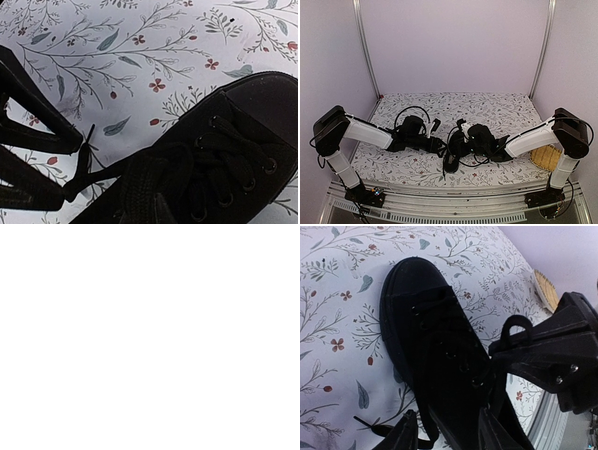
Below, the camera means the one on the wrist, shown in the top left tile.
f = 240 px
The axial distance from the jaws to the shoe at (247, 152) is 0.03 m.
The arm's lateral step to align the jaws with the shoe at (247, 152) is 0.06 m to the right.
